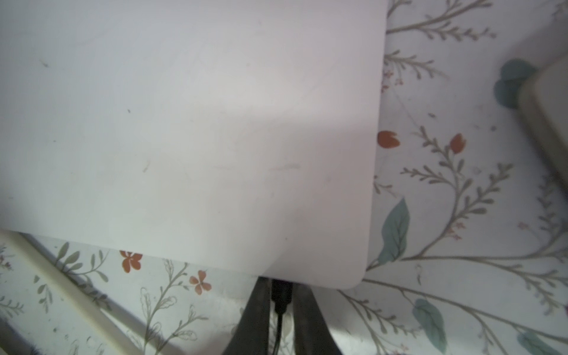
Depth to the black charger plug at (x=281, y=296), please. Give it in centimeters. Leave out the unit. 9.4
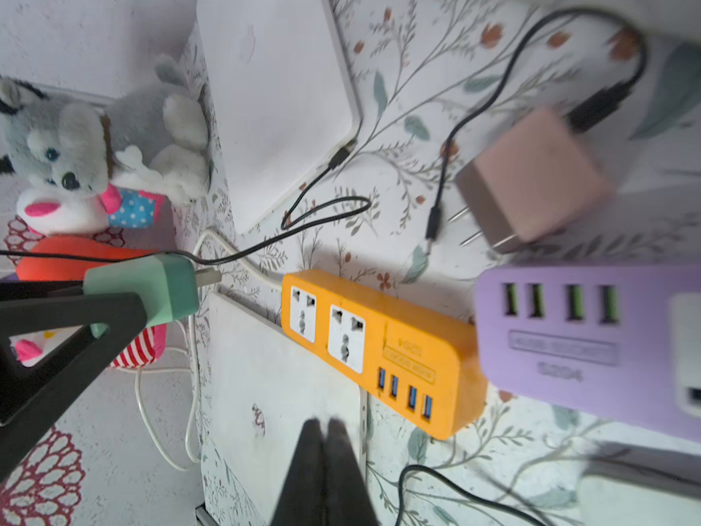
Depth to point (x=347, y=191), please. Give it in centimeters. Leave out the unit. 25.3
